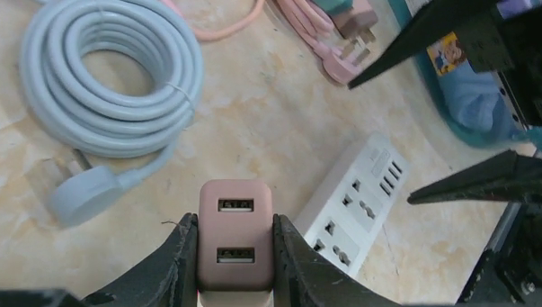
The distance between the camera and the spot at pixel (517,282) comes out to 419 mm.
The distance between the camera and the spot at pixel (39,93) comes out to 197 mm.
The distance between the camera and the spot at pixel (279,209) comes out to 293 mm.
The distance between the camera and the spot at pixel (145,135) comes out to 223 mm.
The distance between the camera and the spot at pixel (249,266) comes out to 122 mm.
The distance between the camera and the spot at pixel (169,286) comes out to 79 mm.
